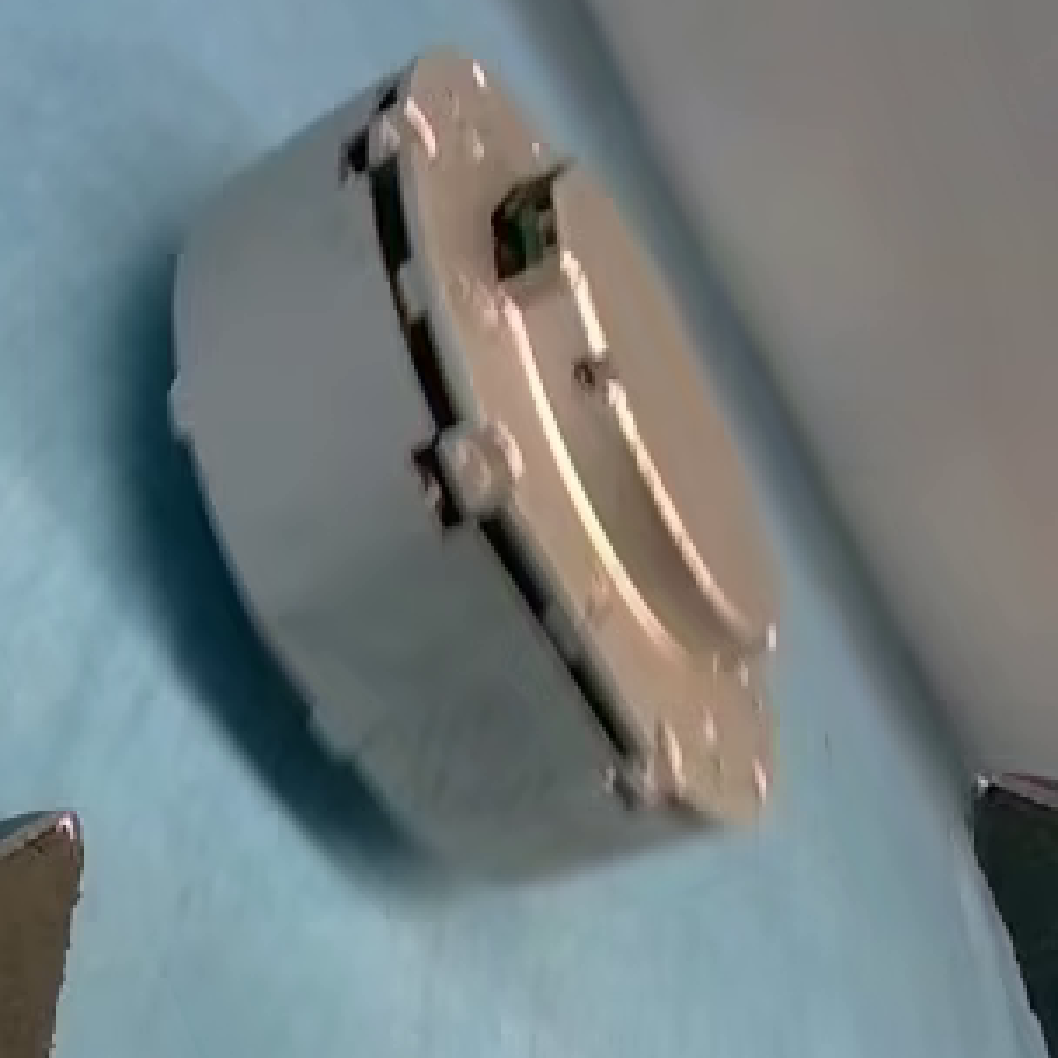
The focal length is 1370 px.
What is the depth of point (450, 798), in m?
0.147
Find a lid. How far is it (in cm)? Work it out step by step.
Location: (642, 506)
Edge pixels: (312, 123), (642, 848)
Size in pixels = sqrt((642 - 312)^2 + (848 - 123)^2) = 797 px
Physical size: about 8.6 cm
Distance = focal length * physical size / size in pixels = 1370 * 8.6 / 797 = 14.8 cm
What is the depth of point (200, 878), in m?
0.137
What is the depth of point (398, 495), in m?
0.129
